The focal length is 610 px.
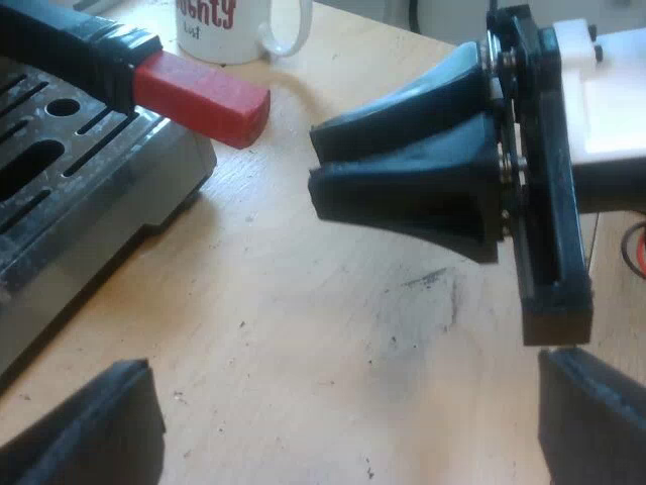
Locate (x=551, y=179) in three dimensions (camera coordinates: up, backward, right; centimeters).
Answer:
(2.4, -18.6, 6.6)

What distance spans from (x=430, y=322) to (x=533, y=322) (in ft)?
0.596

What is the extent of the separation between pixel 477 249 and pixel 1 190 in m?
0.241

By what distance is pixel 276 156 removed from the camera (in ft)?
1.469

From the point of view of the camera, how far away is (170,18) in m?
0.565

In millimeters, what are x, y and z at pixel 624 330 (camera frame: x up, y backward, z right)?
(-44, -372, 176)

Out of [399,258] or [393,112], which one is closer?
[393,112]

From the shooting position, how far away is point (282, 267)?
373 millimetres

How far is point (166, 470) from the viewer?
279mm

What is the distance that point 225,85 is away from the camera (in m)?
0.223

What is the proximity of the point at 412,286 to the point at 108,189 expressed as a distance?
18.2 cm

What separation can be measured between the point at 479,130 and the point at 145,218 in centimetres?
20.9

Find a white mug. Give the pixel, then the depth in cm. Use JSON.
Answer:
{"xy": [237, 25], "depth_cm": 49.8}

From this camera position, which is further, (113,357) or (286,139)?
(286,139)

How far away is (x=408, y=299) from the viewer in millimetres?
368

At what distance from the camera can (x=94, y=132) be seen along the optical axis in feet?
1.136

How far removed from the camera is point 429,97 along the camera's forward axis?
229 mm

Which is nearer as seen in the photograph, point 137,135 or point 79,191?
point 79,191
